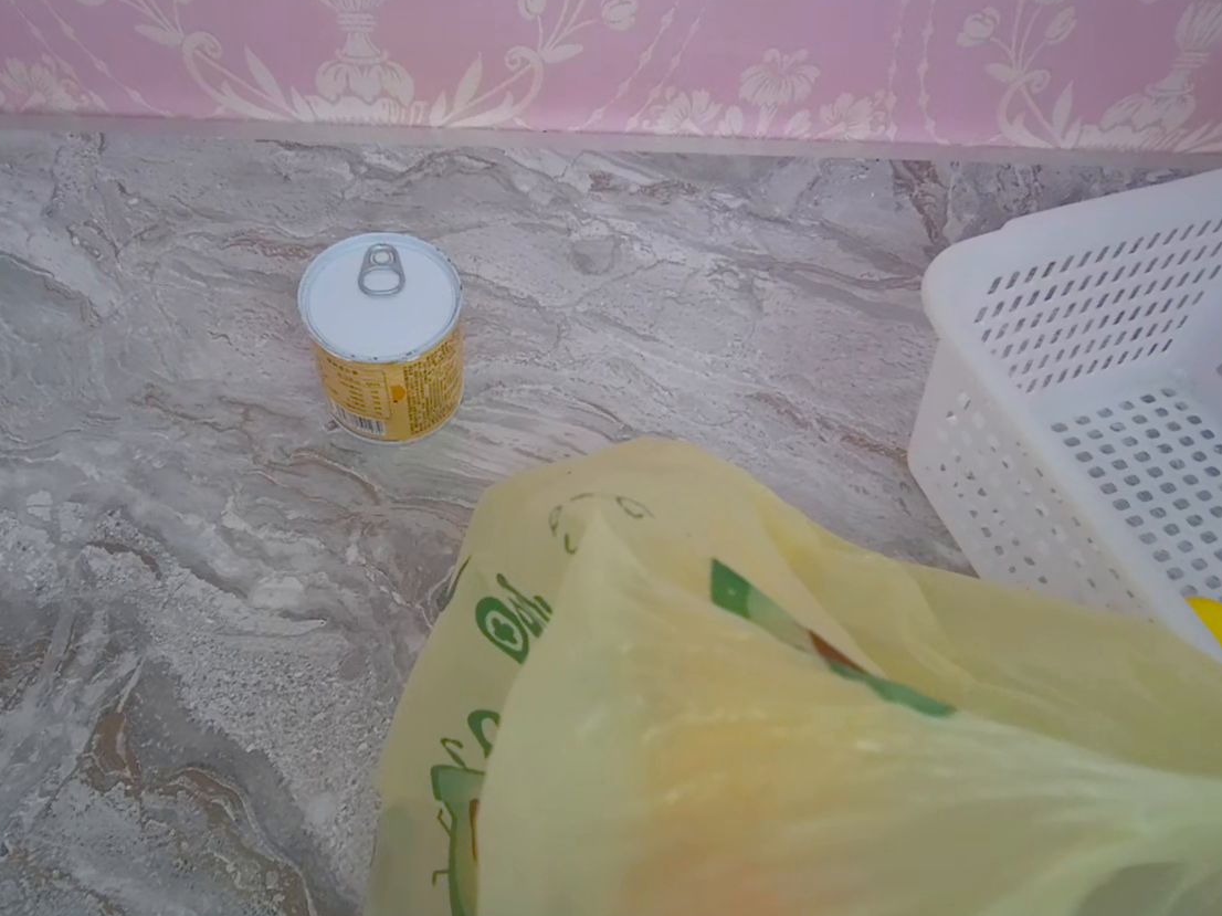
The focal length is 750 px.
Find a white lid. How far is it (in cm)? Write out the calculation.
Position in the image: (379, 295)
Endpoints: (298, 297), (460, 297)
Size in the image = 460 − 298 = 162 px
Physical size ≈ 7.4 cm
Distance from the camera = focal length × physical size / size in the image = 750 × 7.4 / 162 = 34.3 cm
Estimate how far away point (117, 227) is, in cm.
44.1
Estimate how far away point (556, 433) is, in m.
0.39
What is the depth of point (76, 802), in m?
0.29
